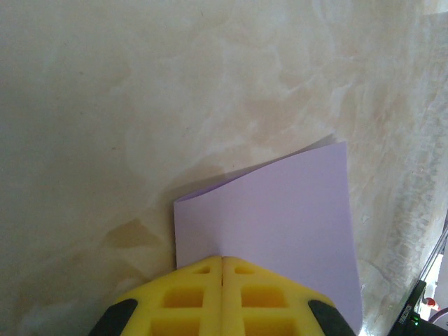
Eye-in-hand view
Operator: In the left-right direction, how far is the lilac paper at <281, 217> from the fingers, in inches?
Robot: 1.0 inches right
Operator: How much further along its pointing direction must the tool tip go to reach the level of the lilac paper at <281, 217>, in inches?
Robot: 1.0 inches
